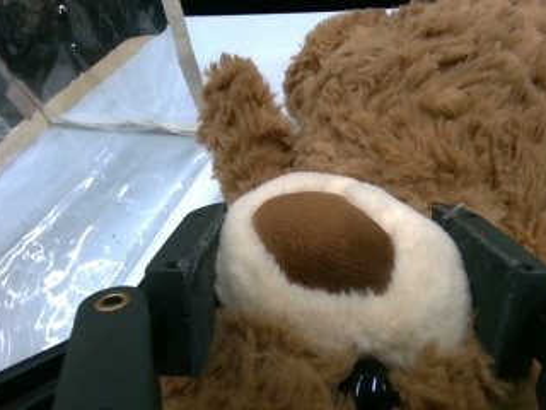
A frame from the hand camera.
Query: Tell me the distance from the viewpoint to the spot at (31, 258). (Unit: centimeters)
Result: 26.0 cm
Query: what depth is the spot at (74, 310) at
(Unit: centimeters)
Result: 22.5 cm
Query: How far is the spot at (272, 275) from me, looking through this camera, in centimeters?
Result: 8.4 cm
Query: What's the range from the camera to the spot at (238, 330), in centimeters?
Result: 8.2 cm
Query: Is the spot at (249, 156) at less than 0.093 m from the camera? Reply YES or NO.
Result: NO
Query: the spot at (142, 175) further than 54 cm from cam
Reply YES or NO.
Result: NO
